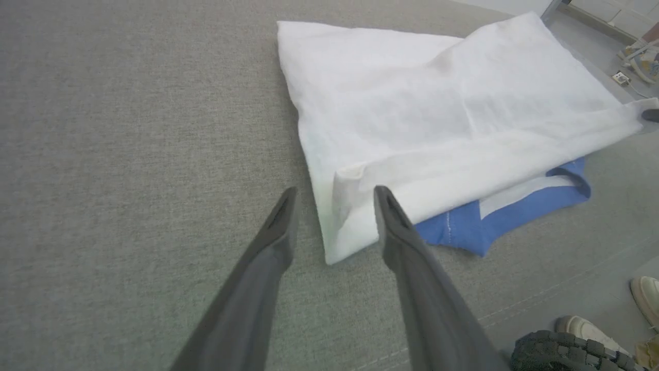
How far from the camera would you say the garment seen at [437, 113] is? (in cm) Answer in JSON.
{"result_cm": 20.2}
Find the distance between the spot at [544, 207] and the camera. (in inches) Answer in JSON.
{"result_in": 8.1}
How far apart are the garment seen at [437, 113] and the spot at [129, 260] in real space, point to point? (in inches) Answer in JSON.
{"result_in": 8.8}
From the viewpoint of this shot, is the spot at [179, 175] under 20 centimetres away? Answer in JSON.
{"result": true}
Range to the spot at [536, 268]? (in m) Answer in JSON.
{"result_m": 0.179}
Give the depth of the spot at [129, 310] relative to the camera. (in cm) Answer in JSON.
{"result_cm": 11.5}
